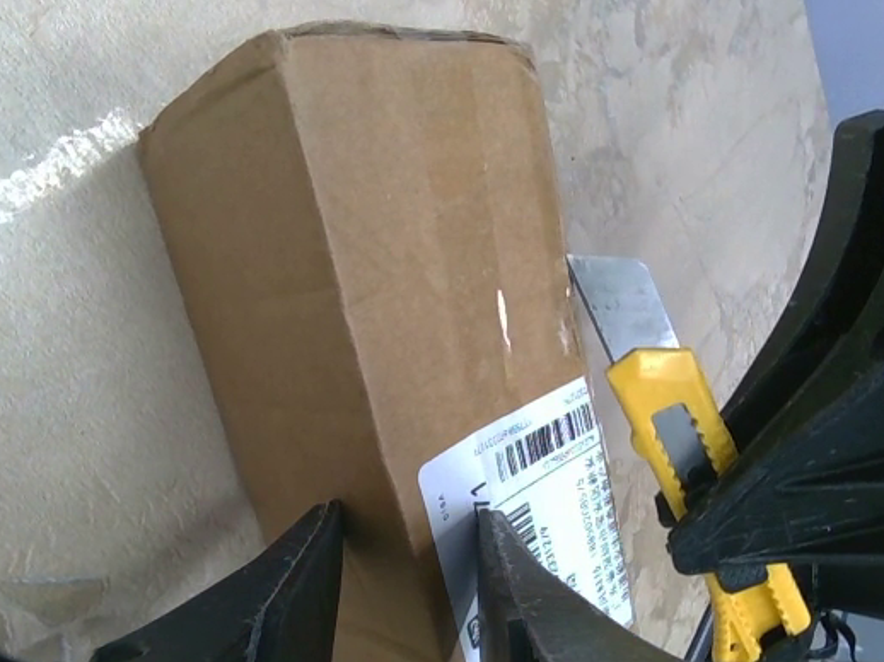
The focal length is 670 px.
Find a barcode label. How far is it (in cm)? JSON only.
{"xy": [558, 432], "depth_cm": 16.4}
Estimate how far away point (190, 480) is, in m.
0.173
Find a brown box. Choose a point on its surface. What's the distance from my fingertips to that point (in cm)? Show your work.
Where the fingertips would meet: pixel (405, 521), depth ≈ 14.8 cm
Brown box: pixel (350, 176), depth ≈ 12.0 cm
Forward = object depth - fingertip depth = 12.0 - 14.8 = -2.8 cm
Right of the fingertips ≈ -0.8 cm
Down from the fingertips ≈ -6.7 cm
Total distance = √(forward² + right² + down²) = √((-2.8)² + (-0.8)² + (-6.7)²) = 7.3 cm
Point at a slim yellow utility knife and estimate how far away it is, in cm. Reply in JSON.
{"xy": [657, 381], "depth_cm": 17.2}
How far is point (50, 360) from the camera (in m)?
0.150
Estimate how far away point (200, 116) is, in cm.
13.1
